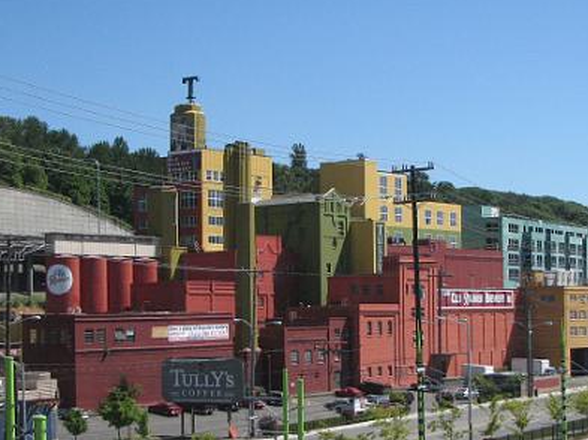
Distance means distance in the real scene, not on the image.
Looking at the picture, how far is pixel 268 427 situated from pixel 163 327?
15447 mm

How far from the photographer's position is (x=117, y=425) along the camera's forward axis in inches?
2215

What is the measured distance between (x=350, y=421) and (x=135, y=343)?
1649 centimetres

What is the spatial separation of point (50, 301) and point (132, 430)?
18.1 meters

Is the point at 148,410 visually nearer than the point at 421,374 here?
No

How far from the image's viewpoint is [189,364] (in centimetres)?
5908

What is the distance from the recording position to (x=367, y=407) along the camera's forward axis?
72625mm

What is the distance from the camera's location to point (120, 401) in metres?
56.5

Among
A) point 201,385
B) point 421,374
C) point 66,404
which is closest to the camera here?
point 421,374

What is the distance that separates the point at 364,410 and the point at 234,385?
54.6 feet

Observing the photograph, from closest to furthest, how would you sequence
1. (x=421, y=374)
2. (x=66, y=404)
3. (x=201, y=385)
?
(x=421, y=374) → (x=201, y=385) → (x=66, y=404)

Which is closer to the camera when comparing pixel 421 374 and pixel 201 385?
pixel 421 374

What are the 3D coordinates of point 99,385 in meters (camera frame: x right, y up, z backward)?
(-13.17, -11.24, -70.78)

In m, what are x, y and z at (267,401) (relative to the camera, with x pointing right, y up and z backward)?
(-2.02, -13.68, -77.58)

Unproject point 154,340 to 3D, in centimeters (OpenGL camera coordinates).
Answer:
(-996, -867, -7473)

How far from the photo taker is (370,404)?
7299cm

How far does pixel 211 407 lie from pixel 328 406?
27.5 ft

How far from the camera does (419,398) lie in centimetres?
4332

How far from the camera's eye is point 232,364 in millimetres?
58325

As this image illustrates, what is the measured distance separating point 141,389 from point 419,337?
102 ft

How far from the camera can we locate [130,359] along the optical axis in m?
73.2

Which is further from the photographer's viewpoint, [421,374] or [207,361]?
[207,361]

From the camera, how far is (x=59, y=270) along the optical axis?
7786cm
